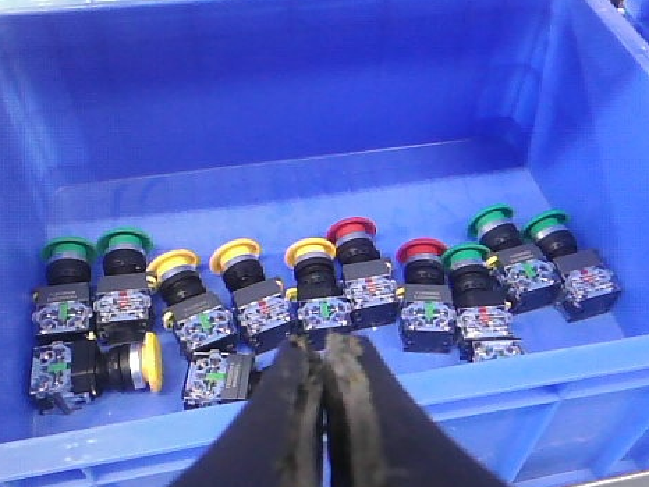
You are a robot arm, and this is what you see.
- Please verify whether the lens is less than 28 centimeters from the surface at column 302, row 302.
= nope
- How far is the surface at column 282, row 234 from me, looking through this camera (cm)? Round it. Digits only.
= 54
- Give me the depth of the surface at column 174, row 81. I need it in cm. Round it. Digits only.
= 50
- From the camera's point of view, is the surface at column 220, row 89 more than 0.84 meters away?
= nope
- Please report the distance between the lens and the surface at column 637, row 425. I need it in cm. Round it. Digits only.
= 35
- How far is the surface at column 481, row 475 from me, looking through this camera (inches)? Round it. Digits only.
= 3
